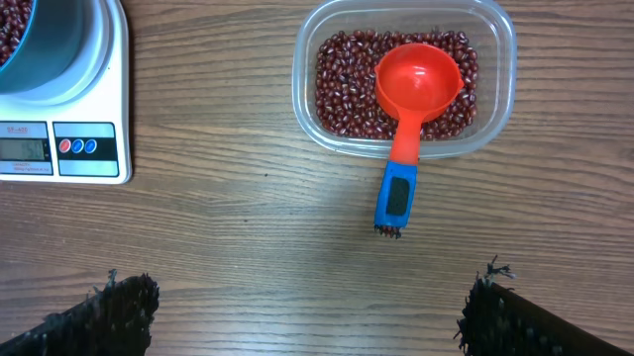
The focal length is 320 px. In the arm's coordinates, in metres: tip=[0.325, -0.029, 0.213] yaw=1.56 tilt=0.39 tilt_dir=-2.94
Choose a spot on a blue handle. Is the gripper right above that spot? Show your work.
Blue handle: pixel (390, 216)
Spot straight below the gripper: (334, 201)
Gap right in the image ≈ 0.041 m
Gap up in the image ≈ 0.002 m
Image right, in the arm's axes = (cos(yaw), sin(yaw)) = (cos(1.56), sin(1.56)) = (0.011, 1.000)
Image up, in the arm's axes = (-sin(yaw), cos(yaw)) = (-1.000, 0.011)
Move = gap right × image right + gap up × image up = 0.041 × (0.011, 1.000) + 0.002 × (-1.000, 0.011) = (-0.002, 0.041) m
Target = tip + move = (0.325, -0.029) + (-0.002, 0.041) = (0.323, 0.012) m
Length of the move = √((-0.002)² + 0.041²) = 0.041 m
Lined up (within 0.02 m)? 0.041 ≥ 0.02, so no
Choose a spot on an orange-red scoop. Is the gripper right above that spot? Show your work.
Orange-red scoop: pixel (419, 82)
Spot straight below the gripper: (334, 201)
Gap right in the image ≈ 0.071 m
Gap up in the image ≈ 0.107 m
Image right, in the arm's axes = (cos(yaw), sin(yaw)) = (cos(1.56), sin(1.56)) = (0.011, 1.000)
Image up, in the arm's axes = (-sin(yaw), cos(yaw)) = (-1.000, 0.011)
Move = gap right × image right + gap up × image up = 0.071 × (0.011, 1.000) + 0.107 × (-1.000, 0.011) = (-0.106, 0.072) m
Target = tip + move = (0.325, -0.029) + (-0.106, 0.072) = (0.219, 0.043) m
Length of the move = √((-0.106)² + 0.072²) = 0.128 m
Lined up (within 0.02 m)? 0.128 ≥ 0.02, so no
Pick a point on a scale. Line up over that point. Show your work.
Scale: pixel (64, 139)
Spot straight below the gripper: (334, 201)
Gap right in the image ≈ -0.272 m
Gap up in the image ≈ 0.059 m
Image right, in the arm's axes = (cos(yaw), sin(yaw)) = (cos(1.56), sin(1.56)) = (0.011, 1.000)
Image up, in the arm's axes = (-sin(yaw), cos(yaw)) = (-1.000, 0.011)
Move = gap right × image right + gap up × image up = -0.272 × (0.011, 1.000) + 0.059 × (-1.000, 0.011) = (-0.062, -0.271) m
Target = tip + move = (0.325, -0.029) + (-0.062, -0.271) = (0.263, -0.300) m
Length of the move = √((-0.062)² + (-0.271)²) = 0.278 m
Lined up to begin with (within 0.02 m)? 0.278 ≥ 0.02, so no
